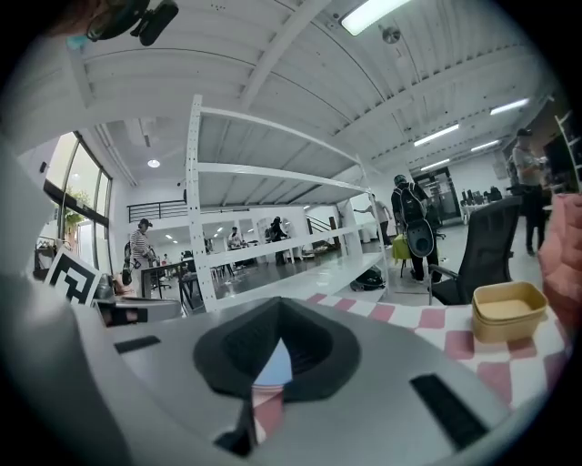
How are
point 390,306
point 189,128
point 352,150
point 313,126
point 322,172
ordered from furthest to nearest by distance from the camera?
point 352,150
point 313,126
point 322,172
point 189,128
point 390,306

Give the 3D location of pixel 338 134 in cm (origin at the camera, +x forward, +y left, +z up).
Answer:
(229.3, -109.8, 195.4)

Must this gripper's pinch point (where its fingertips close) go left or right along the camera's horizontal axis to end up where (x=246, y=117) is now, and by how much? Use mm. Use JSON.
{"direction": "left", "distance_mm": 229}

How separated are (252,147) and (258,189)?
15.99 inches

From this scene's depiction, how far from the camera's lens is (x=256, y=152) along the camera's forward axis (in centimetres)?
111.9

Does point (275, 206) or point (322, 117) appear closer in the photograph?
point (275, 206)

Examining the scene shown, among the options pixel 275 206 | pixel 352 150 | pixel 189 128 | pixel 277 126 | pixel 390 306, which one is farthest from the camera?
pixel 352 150

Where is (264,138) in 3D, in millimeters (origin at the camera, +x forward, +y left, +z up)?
(961, 154, 740)

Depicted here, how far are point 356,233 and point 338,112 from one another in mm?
2031

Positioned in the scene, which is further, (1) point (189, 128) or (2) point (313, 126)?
(2) point (313, 126)

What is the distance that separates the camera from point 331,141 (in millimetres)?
2311

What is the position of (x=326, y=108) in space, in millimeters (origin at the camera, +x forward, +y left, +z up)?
(1685, -683, 1951)

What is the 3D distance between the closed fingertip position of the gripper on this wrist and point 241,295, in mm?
1064

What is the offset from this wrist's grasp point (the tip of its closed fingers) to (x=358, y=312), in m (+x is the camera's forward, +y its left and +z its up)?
(0.249, -0.238, -0.195)

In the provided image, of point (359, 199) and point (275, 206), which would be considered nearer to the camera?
point (275, 206)

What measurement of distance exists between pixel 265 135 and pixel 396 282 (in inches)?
100.08

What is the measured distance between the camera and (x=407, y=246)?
1.675 m

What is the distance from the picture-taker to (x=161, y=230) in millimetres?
4163

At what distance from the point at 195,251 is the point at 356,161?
1984mm

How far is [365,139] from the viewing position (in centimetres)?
251.2

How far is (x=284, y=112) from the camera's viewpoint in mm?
1694

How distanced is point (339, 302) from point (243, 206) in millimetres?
1090

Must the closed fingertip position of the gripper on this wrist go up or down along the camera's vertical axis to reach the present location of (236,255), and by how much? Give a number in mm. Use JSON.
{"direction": "down", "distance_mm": 45}

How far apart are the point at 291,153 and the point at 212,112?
2.663 feet

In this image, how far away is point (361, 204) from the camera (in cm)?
478.0

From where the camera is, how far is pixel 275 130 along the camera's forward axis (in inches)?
34.95

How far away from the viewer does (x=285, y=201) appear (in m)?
1.451
